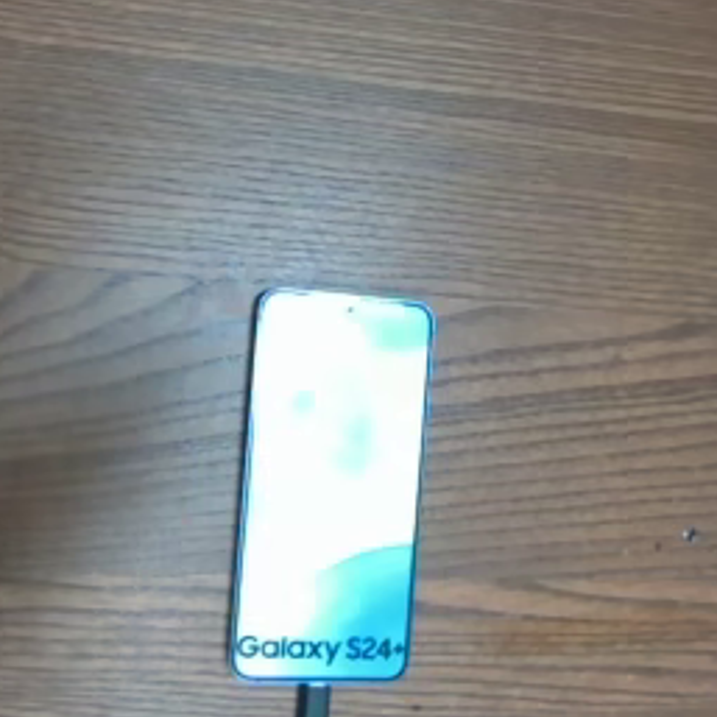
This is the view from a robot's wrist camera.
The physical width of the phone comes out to 7.3 cm.
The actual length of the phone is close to 15.8 cm.
